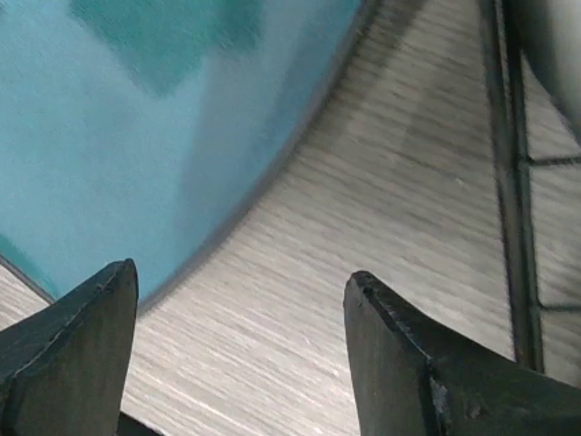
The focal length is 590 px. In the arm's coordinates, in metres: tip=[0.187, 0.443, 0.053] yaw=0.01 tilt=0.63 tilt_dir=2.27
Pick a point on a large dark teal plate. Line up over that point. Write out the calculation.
Large dark teal plate: at (71, 45)
Spot straight below the gripper: (292, 226)
Offset right in the picture ≈ -0.069 m
Offset up in the picture ≈ 0.051 m
Picture right, in the arm's axes = (cos(yaw), sin(yaw)) = (cos(0.01), sin(0.01)) = (1.000, 0.010)
Picture up, in the arm's axes = (-sin(yaw), cos(yaw)) = (-0.010, 1.000)
Move = offset right * picture right + offset up * picture up = -0.069 * (1.000, 0.010) + 0.051 * (-0.010, 1.000) = (-0.070, 0.050) m
New position = tip + move = (0.187, 0.443) + (-0.070, 0.050) = (0.117, 0.493) m
Distance to move = sqrt((-0.070)^2 + 0.050^2) = 0.086 m
Lined up already (within 0.02 m)? 0.086 >= 0.02, so no
